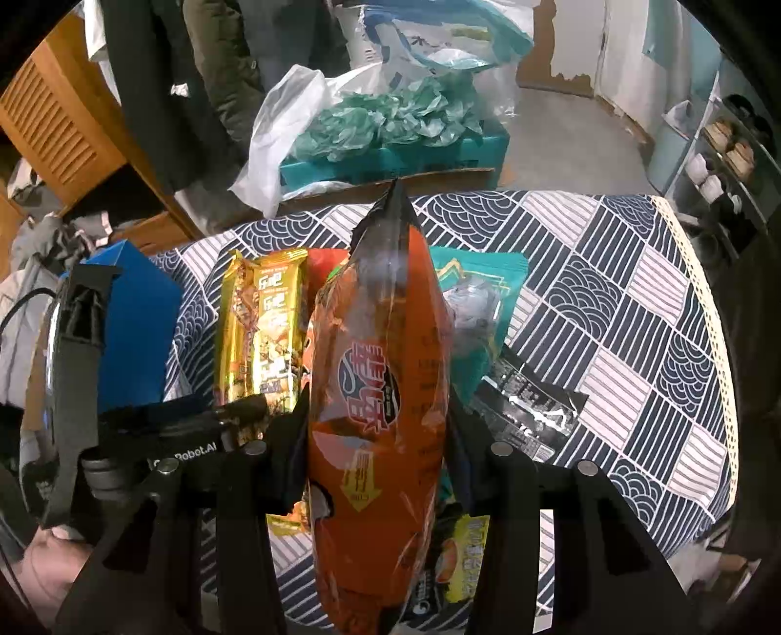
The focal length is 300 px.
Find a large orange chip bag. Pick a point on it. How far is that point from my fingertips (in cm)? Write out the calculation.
Where the fingertips would meet: at (380, 399), depth ~ 12.9 cm
Large orange chip bag: at (381, 391), depth ~ 8.5 cm
Forward = object depth - fingertip depth = 8.5 - 12.9 = -4.4 cm
Right of the fingertips ~ 0.0 cm
Down from the fingertips ~ -1.5 cm
Total distance = sqrt(forward**2 + right**2 + down**2) = sqrt((-4.4)**2 + 0.0**2 + (-1.5)**2) = 4.6 cm
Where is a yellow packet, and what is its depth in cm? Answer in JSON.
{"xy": [464, 552], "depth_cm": 13.2}
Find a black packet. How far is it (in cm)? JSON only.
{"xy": [532, 406], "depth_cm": 19.4}
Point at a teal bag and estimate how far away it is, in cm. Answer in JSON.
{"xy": [479, 293], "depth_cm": 16.7}
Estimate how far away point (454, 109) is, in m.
0.315
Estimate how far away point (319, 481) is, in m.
0.085
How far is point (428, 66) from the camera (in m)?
0.269
